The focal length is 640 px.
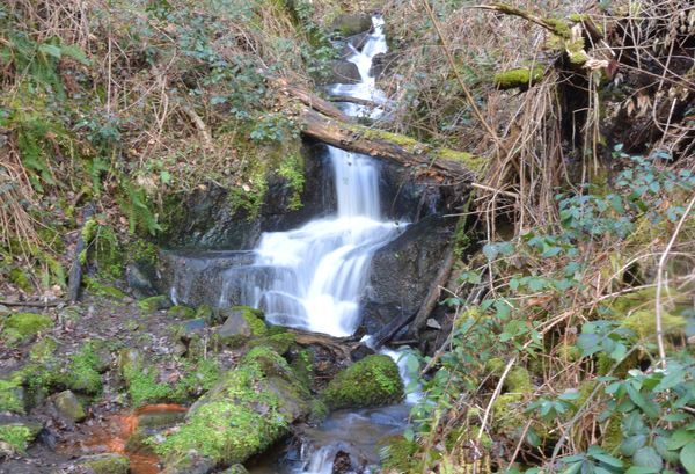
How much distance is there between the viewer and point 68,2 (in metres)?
8.38

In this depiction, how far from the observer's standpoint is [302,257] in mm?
8203

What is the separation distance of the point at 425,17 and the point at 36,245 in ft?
22.1

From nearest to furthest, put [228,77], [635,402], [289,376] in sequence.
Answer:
[635,402], [289,376], [228,77]

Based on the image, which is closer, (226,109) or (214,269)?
(214,269)

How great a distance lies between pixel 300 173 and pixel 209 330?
302 centimetres

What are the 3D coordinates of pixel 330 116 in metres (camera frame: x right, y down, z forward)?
(-0.23, -1.67, 8.83)

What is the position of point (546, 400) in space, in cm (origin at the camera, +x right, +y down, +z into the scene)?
(93, 76, 297)

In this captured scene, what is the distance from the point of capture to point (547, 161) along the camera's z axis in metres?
5.37

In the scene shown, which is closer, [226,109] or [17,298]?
[17,298]

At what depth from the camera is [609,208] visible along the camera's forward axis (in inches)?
161

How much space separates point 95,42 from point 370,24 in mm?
6452

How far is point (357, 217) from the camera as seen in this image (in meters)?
9.08

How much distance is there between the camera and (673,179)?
3557mm

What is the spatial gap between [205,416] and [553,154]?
359cm

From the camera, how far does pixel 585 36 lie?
4.99 metres

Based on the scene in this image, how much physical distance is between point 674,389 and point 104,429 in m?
4.52

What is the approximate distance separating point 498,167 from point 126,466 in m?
3.84

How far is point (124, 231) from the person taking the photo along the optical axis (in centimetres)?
780

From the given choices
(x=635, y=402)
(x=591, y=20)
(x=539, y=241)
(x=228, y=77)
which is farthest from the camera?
(x=228, y=77)

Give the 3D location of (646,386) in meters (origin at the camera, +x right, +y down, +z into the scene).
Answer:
(1.19, 0.59, 2.52)

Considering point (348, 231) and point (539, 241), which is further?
point (348, 231)

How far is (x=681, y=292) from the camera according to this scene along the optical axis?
2682 mm
